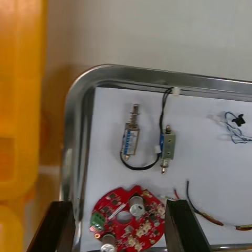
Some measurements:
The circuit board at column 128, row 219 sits 26.0 centimeters from the camera.
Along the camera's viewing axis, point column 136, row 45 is 19.6 centimeters out.
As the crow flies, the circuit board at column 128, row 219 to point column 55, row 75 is 19.0 centimeters.
